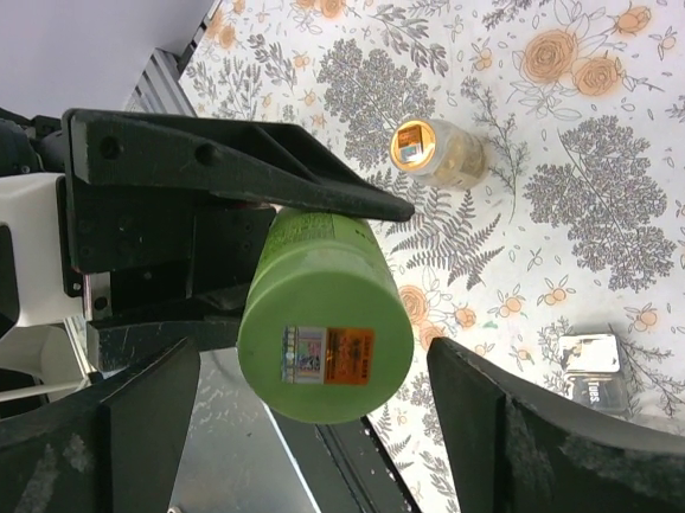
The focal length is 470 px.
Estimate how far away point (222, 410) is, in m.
0.651
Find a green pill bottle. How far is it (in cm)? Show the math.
Location: (326, 340)
Endpoints: (248, 300), (412, 341)
Apparent size = √((412 − 248)² + (341 − 300)²) = 169 px
True size ≈ 4.6 cm
Depth = focal length × true size ÷ apparent size = 470 × 4.6 ÷ 169 = 12.8 cm
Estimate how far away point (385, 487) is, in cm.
48.7
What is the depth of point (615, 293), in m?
0.344
